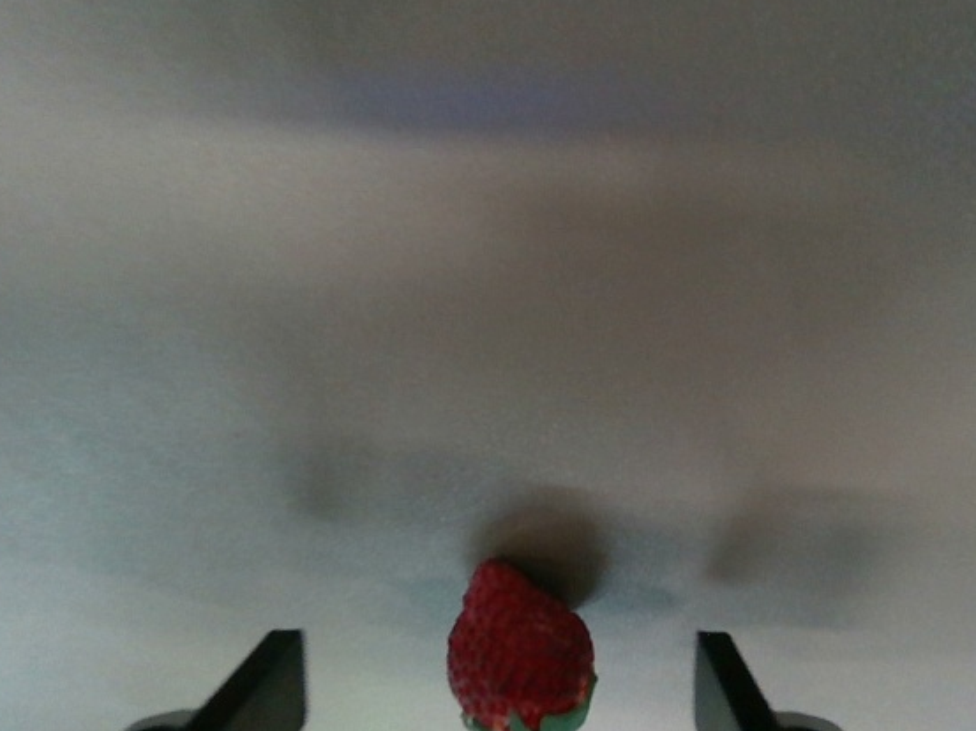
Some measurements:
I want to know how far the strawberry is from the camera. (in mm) 134 mm
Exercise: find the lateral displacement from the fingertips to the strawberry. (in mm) Right 6 mm
